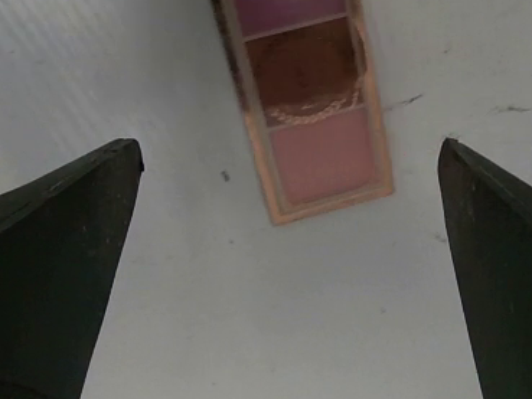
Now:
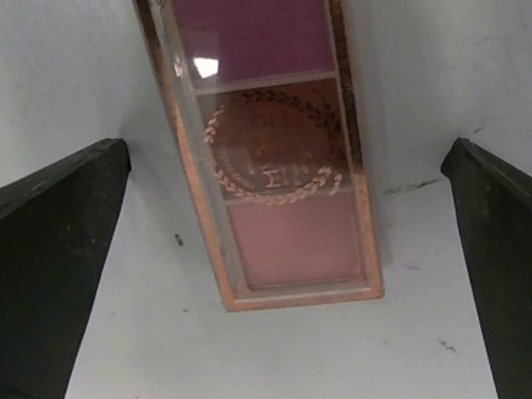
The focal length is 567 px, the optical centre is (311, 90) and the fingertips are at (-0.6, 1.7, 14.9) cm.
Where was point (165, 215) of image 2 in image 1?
[214, 155]
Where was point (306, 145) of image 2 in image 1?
[330, 71]
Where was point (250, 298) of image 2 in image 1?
[292, 211]
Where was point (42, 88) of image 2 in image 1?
[117, 54]
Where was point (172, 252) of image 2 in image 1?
[220, 188]
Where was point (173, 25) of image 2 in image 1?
out of view
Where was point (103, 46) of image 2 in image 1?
[168, 14]
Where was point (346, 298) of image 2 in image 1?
[367, 198]
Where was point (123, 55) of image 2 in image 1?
[187, 18]
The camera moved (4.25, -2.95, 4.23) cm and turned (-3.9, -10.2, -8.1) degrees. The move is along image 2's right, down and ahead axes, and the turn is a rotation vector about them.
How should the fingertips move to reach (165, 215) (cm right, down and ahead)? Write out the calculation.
Same point in image 1: (214, 155)
Lens distortion: small
With the camera's turn undone = (214, 155) rotated by (3.9, 10.2, 8.1) degrees = (311, 109)
Disparity in x = 311 - 165 = 146 px
Pixels from centre = 311 - 311 = 0 px
Depth = (focal length * move right - pixels from centre * move ahead) / disparity = (567 * 4.25 - 0 * 4.23) / 146 = (2409.75 - 0) / 146 = 2409.75 / 146 = 16.5 cm
Right of the camera = (x - centre x) * depth / focal length = (165 - 311) * 16.5 / 567 = -4.2 cm
Down from the camera = (y - centre y) * depth / focal length = (215 - 90) * 16.5 / 567 = 3.6 cm
Offset = (right, down, depth) - fingertips = (-4.2, 3.6, 16.5) - (-0.6, 1.7, 14.9) = (-3.6, 1.9, 1.6) cm
Is that point where the fingertips would close? no
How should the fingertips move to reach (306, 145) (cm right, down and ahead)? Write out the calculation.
Same point in image 1: (330, 71)
Lens distortion: small
With the camera's turn undone = (330, 71) rotated by (3.9, 10.2, 8.1) degrees = (438, 42)
Disparity in x = 438 - 306 = 132 px
Pixels from centre = 438 - 311 = 127 px
Depth = (focal length * move right - pixels from centre * move ahead) / disparity = (567 * 4.25 - 127 * 4.23) / 132 = (2409.75 - 537.21) / 132 = 1872.54 / 132 = 14.2 cm
Right of the camera = (x - centre x) * depth / focal length = (306 - 311) * 14.2 / 567 = -0.1 cm
Down from the camera = (y - centre y) * depth / focal length = (145 - 90) * 14.2 / 567 = 1.4 cm
Offset = (right, down, depth) - fingertips = (-0.1, 1.4, 14.2) - (-0.6, 1.7, 14.9) = (0.5, -0.3, -0.7) cm
Is that point where the fingertips would close? yes
